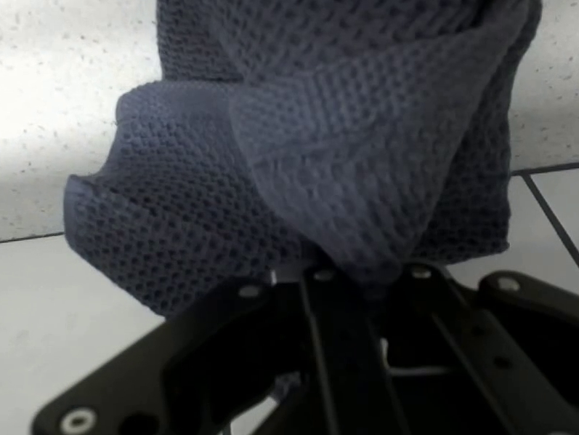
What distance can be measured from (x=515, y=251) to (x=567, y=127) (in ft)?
0.270

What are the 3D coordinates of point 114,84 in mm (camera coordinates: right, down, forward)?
(-92, -70, 270)

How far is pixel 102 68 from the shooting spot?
0.858 feet

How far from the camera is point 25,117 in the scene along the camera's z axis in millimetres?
277

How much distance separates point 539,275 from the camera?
321 mm

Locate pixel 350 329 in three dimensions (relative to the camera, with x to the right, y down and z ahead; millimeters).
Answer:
(11, 21, 100)

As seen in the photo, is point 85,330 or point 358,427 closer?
point 358,427

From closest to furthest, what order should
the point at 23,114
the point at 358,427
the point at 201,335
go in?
the point at 358,427 → the point at 201,335 → the point at 23,114

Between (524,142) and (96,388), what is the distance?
0.318 metres

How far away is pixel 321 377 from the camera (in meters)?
0.087

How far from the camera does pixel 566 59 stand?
0.298 m

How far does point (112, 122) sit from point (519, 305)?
23.6cm

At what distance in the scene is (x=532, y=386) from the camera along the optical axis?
0.086m

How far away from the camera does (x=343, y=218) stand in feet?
0.417

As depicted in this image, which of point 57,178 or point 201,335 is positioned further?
point 57,178

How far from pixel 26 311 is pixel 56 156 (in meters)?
0.101

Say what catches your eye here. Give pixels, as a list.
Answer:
- dark slate-blue waffle-woven cloth [343,113]

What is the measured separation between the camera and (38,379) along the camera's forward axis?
29.5 centimetres
